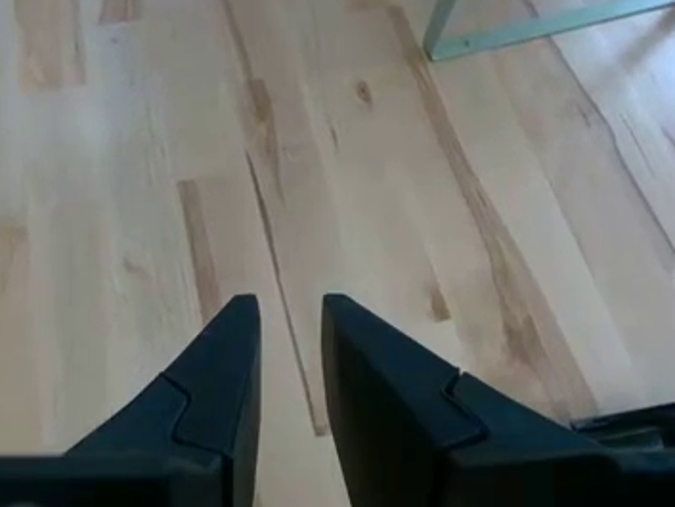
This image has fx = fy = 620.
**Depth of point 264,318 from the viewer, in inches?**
roughly 13.0 inches

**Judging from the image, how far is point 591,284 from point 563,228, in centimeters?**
roughly 3.5 centimeters

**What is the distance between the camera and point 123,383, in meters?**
roughly 0.304 meters

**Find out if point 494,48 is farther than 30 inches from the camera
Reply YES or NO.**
NO

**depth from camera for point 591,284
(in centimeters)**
roughly 37.2 centimeters

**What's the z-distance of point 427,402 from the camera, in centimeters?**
roughly 7.1 centimeters

